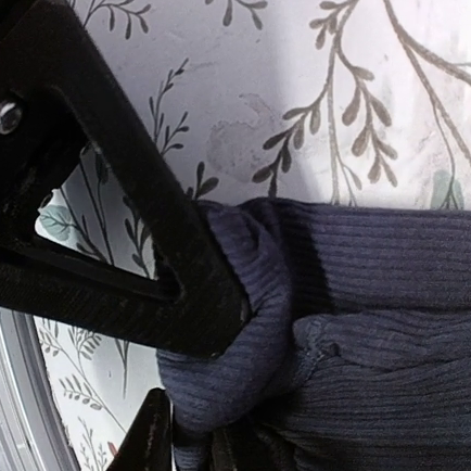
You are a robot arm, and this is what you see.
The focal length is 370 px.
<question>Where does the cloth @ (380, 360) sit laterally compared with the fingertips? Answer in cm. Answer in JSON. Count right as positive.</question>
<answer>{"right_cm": 4.0}</answer>
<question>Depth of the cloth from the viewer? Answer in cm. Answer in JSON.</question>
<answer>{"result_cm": 6.6}</answer>
